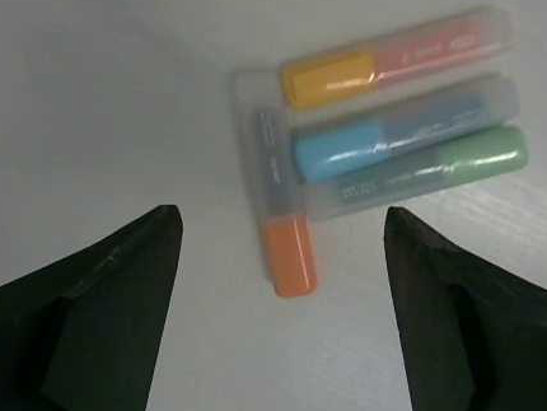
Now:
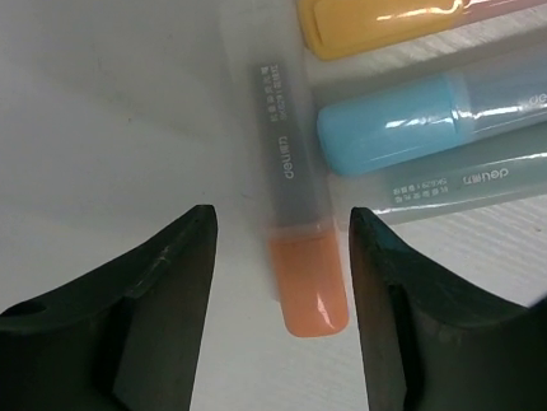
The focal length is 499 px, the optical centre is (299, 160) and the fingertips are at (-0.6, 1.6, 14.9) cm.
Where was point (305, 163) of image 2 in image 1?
[287, 174]
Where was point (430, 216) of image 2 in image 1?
[367, 208]
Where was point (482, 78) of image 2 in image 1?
[390, 120]
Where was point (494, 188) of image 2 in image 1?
[403, 188]
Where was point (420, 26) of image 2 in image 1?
[351, 90]
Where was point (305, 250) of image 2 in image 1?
[286, 232]
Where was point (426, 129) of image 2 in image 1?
[359, 151]
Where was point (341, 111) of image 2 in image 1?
[307, 142]
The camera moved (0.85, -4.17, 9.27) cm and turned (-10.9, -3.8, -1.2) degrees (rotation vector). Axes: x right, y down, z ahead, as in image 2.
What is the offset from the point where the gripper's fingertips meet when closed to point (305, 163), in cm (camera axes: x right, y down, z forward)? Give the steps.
In image 1: (287, 174)
Lens distortion: small
Corrected for the turn = (287, 174) rotated by (10.9, 3.8, 1.2) degrees = (321, 78)
Shift in y = 78 - 163 = -85 px
Pixels from centre = 78 - 160 = -82 px
Depth = (focal length * move down - pixels from centre * move ahead) / shift = (499 * (-4.17) - (-82) * 9.27) / (-85) = (-2080.83 - (-760.14)) / (-85) = -1320.69 / (-85) = 15.5 cm
Right of the camera = (x - centre x) * depth / focal length = (305 - 299) * 15.5 / 499 = 0.2 cm
Down from the camera = (y - centre y) * depth / focal length = (163 - 160) * 15.5 / 499 = 0.1 cm
Offset = (right, down, depth) - fingertips = (0.2, 0.1, 15.5) - (-0.6, 1.6, 14.9) = (0.8, -1.5, 0.6) cm
Would the fingertips close on that exact spot? no
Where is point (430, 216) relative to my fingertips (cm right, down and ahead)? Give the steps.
In image 1: (367, 208)
Lens distortion: small
Corrected for the turn = (367, 208) rotated by (10.9, 3.8, 1.2) degrees = (401, 115)
Shift in y = 115 - 216 = -101 px
Pixels from centre = 115 - 160 = -45 px
Depth = (focal length * move down - pixels from centre * move ahead) / shift = (499 * (-4.17) - (-45) * 9.27) / (-101) = (-2080.83 - (-417.15)) / (-101) = -1663.68 / (-101) = 16.5 cm
Right of the camera = (x - centre x) * depth / focal length = (430 - 299) * 16.5 / 499 = 4.3 cm
Down from the camera = (y - centre y) * depth / focal length = (216 - 160) * 16.5 / 499 = 1.9 cm
Offset = (right, down, depth) - fingertips = (4.3, 1.9, 16.5) - (-0.6, 1.6, 14.9) = (4.9, 0.3, 1.6) cm
Would the fingertips close on that exact spot? maybe
